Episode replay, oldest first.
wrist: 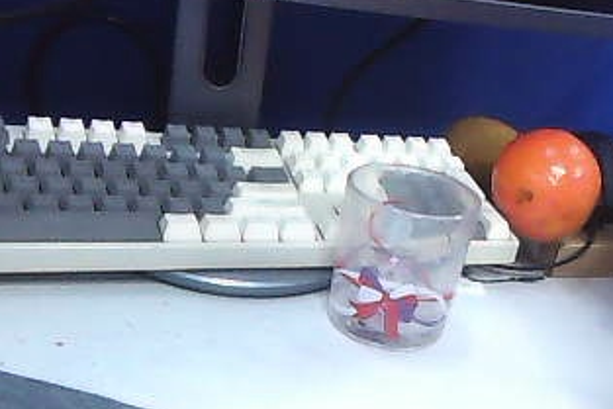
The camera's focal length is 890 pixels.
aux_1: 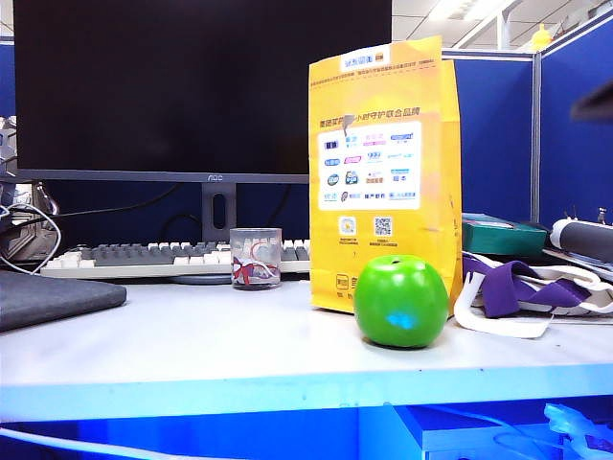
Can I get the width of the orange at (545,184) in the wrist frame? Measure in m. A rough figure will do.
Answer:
0.07
